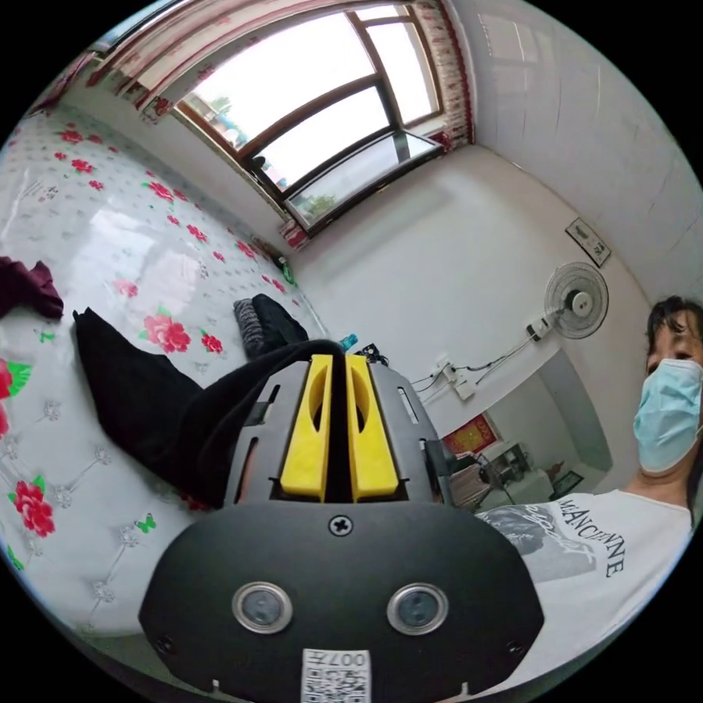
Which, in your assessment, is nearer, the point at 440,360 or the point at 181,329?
the point at 181,329

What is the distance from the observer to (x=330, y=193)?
60.28 inches

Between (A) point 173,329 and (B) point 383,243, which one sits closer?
(A) point 173,329

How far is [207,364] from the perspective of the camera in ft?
1.70

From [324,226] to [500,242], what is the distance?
1.31m

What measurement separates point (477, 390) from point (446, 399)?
0.674 feet

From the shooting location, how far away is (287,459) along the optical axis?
6.6 centimetres

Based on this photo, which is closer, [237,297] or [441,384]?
[237,297]

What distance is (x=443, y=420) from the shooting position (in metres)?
1.28

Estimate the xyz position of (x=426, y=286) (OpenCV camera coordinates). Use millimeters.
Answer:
(524, -453, 1443)

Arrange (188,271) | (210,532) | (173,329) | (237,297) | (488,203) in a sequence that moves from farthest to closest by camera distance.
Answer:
(488,203), (237,297), (188,271), (173,329), (210,532)

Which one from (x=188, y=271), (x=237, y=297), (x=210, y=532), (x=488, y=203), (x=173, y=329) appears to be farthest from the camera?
(x=488, y=203)

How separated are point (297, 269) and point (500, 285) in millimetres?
1627

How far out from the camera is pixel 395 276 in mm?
1535

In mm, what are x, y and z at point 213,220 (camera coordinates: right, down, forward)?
(-874, -843, 1090)

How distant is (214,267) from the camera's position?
2.716 feet

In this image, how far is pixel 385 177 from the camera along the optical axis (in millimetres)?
1335

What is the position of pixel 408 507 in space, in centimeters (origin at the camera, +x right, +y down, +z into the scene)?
(1.6, 4.2, 4.9)

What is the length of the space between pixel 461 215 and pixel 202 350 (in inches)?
73.34

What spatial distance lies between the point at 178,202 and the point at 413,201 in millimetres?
1686

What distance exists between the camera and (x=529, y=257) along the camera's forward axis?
3.860 ft

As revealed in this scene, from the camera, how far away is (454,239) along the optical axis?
1.40 meters

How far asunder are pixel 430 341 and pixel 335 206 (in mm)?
1184
